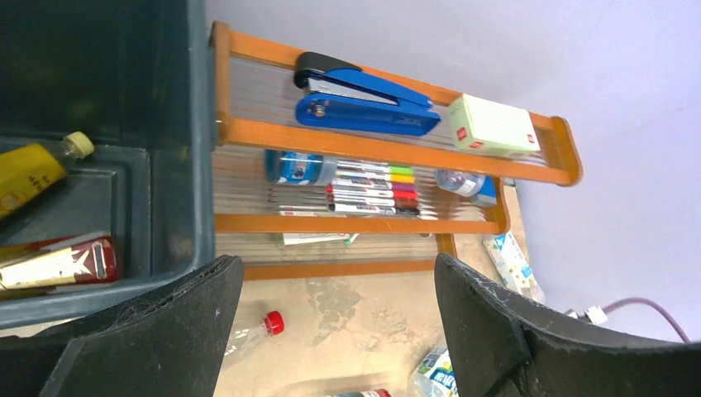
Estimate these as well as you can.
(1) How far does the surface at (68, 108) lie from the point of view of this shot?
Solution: The depth is 0.411 m.
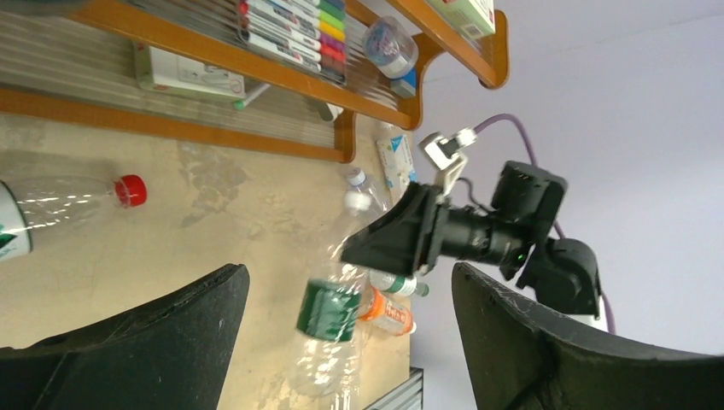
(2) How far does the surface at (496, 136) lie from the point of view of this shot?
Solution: The depth is 0.841 m.
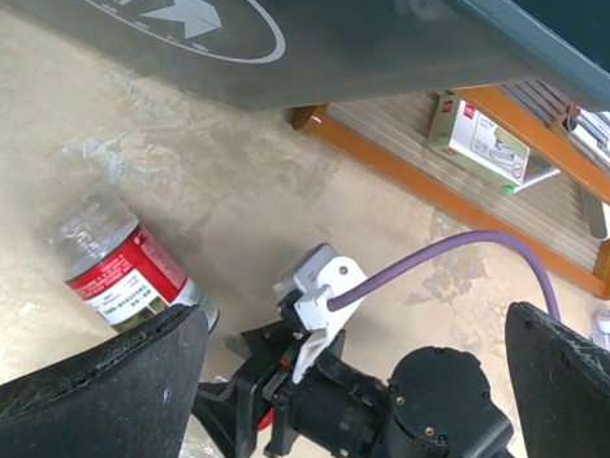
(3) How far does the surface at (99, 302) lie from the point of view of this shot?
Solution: The depth is 0.397 m.
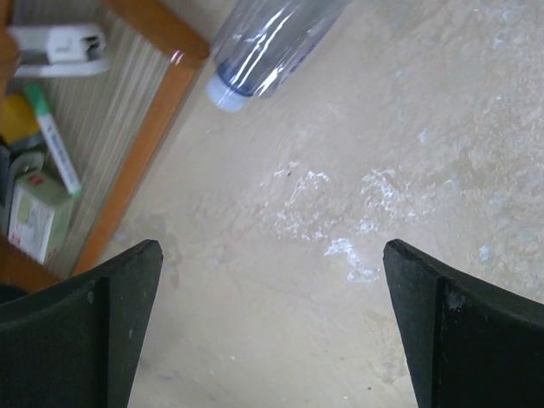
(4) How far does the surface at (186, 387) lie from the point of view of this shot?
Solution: The depth is 0.642 m.
